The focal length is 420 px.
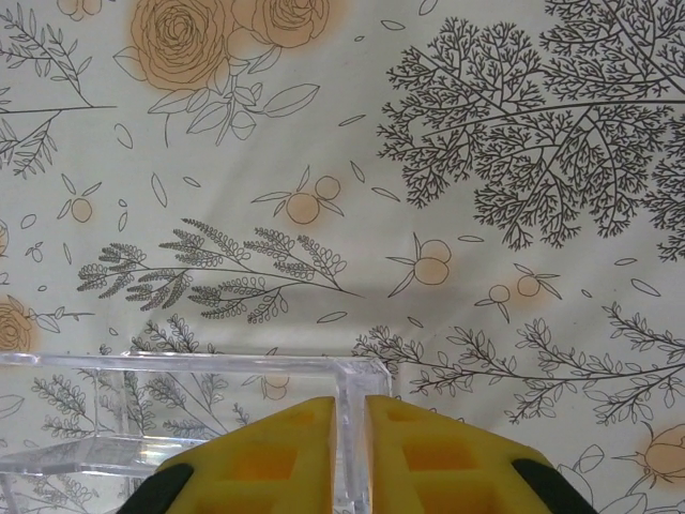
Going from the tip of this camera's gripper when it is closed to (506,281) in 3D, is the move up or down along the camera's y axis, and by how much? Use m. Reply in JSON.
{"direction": "up", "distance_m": 0.028}

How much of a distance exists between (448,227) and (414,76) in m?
0.049

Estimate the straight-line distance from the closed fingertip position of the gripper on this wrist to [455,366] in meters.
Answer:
0.056

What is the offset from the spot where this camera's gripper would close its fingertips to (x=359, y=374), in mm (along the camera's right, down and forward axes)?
(3, 5, 51)

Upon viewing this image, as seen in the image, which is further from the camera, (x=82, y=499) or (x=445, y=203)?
(x=82, y=499)

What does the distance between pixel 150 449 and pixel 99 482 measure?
3.1 centimetres

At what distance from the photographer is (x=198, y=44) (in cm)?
14.6

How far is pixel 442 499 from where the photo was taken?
2.30 inches

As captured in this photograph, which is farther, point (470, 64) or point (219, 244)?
point (219, 244)

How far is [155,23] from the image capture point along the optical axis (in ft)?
0.487

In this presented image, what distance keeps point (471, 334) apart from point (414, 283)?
0.081 ft

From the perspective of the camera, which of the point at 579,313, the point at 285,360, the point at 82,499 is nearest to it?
the point at 579,313

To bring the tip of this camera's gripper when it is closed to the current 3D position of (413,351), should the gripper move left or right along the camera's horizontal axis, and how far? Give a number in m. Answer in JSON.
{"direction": "right", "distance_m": 0.022}

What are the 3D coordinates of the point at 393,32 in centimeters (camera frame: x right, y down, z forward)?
(1.5, -7.2, 13.3)

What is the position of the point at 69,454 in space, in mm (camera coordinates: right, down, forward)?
(-113, 81, 169)

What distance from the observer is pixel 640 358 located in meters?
0.126

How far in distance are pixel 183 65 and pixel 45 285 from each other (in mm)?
103

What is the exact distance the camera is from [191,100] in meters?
0.148

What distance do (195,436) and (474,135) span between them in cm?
14.8

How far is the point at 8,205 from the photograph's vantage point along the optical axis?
16.7 cm

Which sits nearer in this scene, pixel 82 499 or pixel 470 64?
pixel 470 64

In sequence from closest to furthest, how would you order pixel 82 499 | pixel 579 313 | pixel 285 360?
pixel 579 313 → pixel 285 360 → pixel 82 499

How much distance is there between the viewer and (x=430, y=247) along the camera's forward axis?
5.35 inches

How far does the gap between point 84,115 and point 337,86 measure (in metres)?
0.099

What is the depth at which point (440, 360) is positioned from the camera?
138 millimetres

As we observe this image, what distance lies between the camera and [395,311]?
0.140 m

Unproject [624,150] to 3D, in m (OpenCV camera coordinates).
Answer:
(0.083, -0.031, 0.123)
